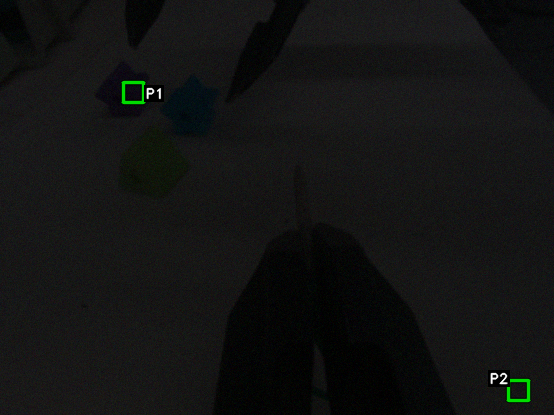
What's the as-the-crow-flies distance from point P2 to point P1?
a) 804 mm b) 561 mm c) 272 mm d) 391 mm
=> c)
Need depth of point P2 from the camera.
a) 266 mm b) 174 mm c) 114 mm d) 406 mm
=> c)
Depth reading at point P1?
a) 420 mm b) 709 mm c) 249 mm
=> c)
